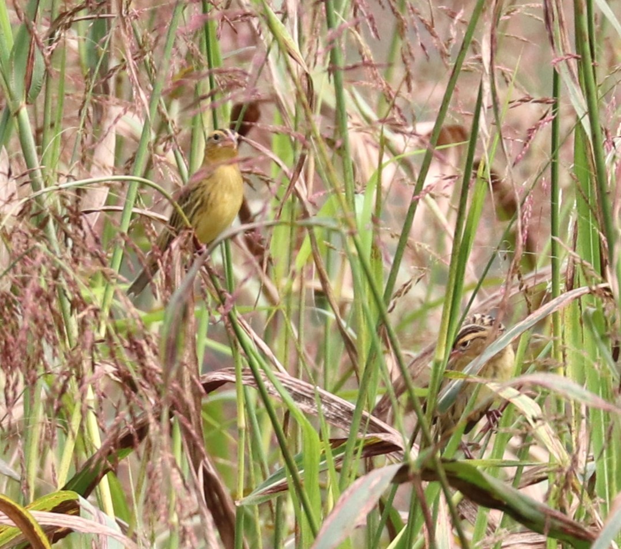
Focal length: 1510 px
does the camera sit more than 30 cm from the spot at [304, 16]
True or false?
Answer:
true
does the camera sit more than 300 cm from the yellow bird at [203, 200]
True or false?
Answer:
false
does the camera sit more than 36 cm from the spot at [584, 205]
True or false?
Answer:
true
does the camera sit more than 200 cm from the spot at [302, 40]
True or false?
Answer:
false
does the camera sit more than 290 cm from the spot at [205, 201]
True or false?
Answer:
false
